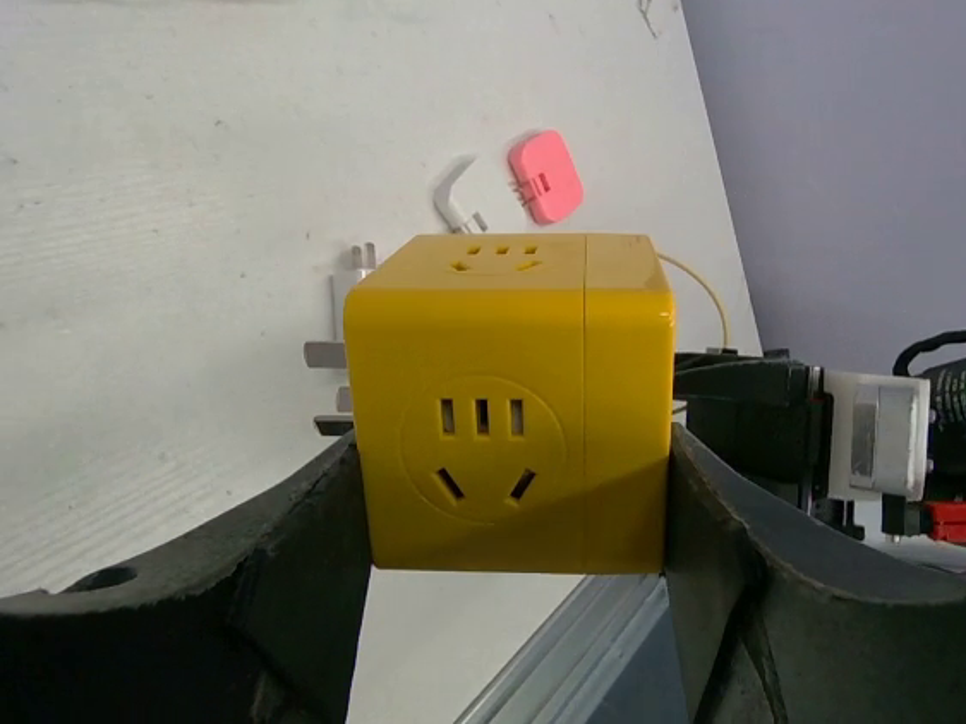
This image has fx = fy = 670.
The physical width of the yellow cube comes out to 6 cm.
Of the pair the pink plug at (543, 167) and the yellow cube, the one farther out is the pink plug.
